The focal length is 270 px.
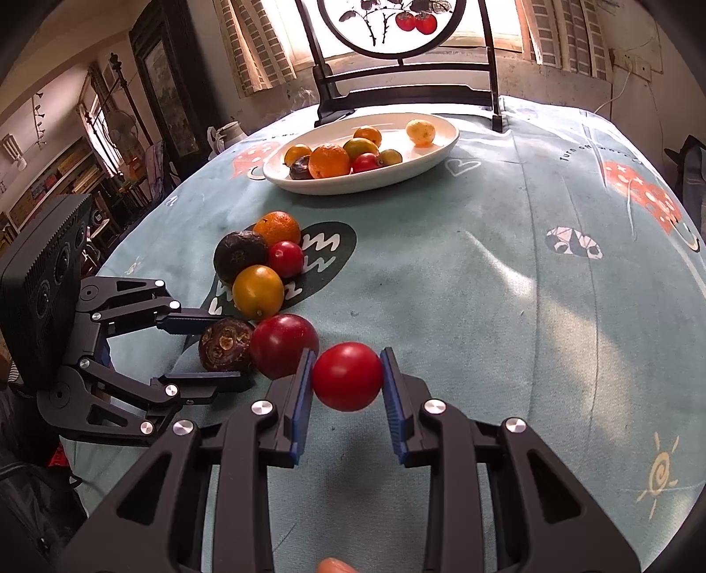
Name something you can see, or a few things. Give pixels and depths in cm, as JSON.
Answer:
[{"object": "plate", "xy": [436, 152], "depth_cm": 22.7}]

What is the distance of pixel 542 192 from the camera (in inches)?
7.75

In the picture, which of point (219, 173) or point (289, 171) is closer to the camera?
point (289, 171)

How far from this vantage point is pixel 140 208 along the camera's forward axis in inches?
99.09

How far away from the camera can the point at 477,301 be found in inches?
5.96

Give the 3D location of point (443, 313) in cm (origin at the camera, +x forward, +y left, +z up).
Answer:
(15.3, -5.5, -1.5)

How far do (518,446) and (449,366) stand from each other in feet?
0.251

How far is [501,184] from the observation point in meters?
0.223

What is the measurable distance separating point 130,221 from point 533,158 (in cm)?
398.0

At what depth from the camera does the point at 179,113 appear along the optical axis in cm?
118.1

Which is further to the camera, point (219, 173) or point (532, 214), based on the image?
point (219, 173)

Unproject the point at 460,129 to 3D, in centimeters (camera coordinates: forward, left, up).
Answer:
(34.9, -17.3, 24.9)

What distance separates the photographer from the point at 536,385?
0.107m

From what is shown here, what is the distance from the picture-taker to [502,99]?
425mm

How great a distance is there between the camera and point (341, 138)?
1.286 ft

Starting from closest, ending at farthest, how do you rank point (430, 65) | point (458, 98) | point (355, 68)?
1. point (430, 65)
2. point (458, 98)
3. point (355, 68)

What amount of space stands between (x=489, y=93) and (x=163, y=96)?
74.28 inches

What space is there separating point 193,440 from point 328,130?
1.481ft
